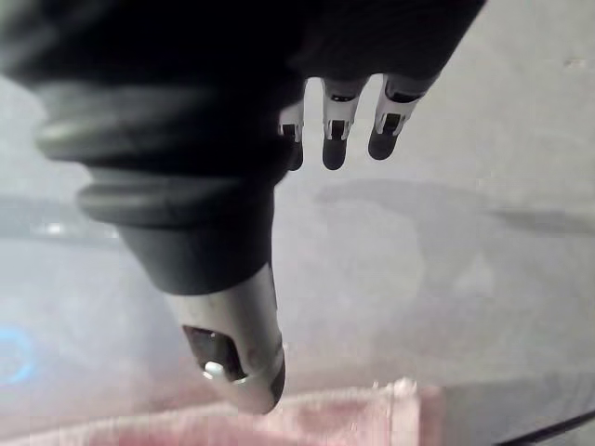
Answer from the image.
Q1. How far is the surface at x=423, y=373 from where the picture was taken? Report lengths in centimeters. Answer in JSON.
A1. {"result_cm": 25.1}

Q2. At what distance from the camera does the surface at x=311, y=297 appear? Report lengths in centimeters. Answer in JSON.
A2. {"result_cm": 23.7}

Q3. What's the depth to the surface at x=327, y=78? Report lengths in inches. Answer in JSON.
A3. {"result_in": 2.7}

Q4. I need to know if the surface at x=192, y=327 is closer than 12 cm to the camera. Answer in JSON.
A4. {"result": true}

